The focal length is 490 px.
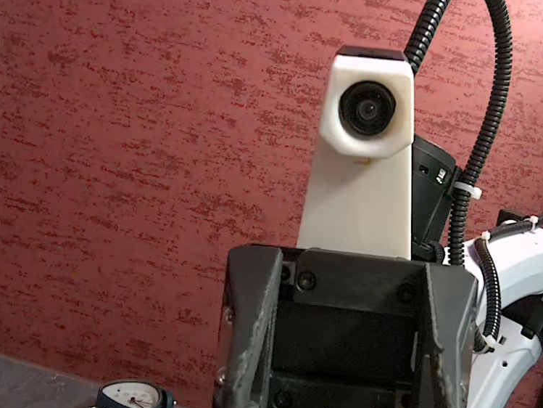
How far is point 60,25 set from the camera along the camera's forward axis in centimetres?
81.6

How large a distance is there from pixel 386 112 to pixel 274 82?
0.590 meters

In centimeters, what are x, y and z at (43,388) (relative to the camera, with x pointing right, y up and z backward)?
(-33.2, -25.8, -78.4)

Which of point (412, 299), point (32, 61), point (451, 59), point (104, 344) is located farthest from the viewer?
point (104, 344)

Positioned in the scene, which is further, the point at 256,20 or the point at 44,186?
the point at 44,186

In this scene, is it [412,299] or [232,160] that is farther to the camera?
[232,160]

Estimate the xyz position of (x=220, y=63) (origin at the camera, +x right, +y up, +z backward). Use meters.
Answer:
(-0.071, 0.199, -0.771)

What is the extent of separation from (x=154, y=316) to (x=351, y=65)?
2.465 ft

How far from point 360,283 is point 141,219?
0.689 meters

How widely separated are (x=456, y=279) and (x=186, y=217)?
0.673m

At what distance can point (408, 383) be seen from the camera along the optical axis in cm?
19.4

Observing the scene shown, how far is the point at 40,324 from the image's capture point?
35.79 inches

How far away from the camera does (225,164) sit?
2.602 feet

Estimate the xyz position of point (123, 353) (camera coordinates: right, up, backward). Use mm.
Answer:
(-246, -243, -885)

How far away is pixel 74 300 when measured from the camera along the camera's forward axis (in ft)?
2.914

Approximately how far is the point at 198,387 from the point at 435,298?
768 mm

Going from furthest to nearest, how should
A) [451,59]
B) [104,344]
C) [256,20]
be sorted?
[104,344], [256,20], [451,59]

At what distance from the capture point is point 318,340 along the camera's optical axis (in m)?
0.199

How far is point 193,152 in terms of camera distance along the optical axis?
2.631 feet

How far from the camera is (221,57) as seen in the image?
2.524 feet

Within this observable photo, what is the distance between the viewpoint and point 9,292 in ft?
2.990

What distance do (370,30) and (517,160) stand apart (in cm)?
28.7

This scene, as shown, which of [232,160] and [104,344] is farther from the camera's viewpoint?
[104,344]
